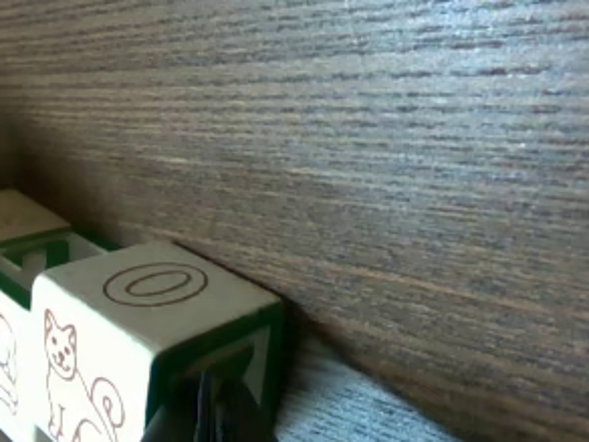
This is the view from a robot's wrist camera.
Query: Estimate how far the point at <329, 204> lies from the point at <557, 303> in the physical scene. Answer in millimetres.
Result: 34 millimetres
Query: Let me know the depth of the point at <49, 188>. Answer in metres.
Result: 0.150 metres
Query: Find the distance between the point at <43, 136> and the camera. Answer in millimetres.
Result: 147 millimetres
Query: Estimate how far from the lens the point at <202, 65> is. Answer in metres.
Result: 0.112 metres
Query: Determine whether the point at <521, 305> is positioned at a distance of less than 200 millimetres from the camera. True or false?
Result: true
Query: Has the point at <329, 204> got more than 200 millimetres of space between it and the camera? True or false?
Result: false
